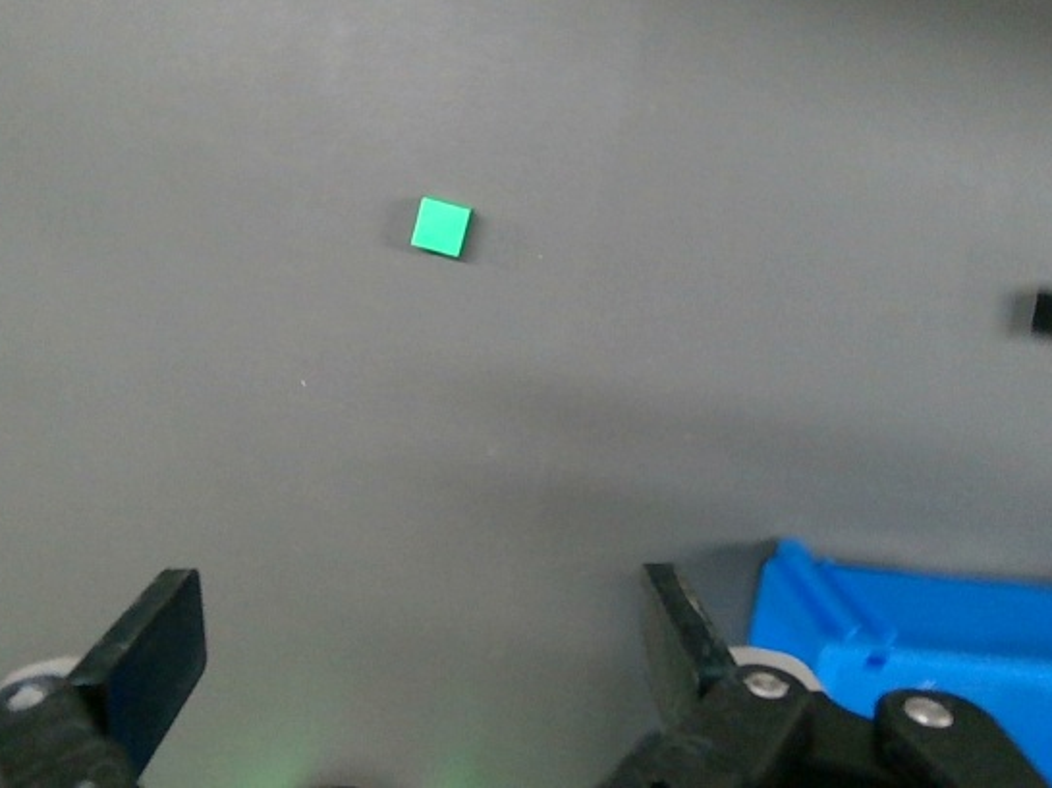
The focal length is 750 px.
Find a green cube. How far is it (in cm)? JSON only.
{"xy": [442, 226], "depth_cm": 53.6}
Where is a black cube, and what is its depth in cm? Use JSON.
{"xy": [1049, 313], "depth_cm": 55.9}
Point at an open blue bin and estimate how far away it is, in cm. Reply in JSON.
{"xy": [929, 634], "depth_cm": 50.8}
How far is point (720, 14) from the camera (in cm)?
53.0
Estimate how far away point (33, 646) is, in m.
0.657
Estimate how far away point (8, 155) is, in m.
0.567
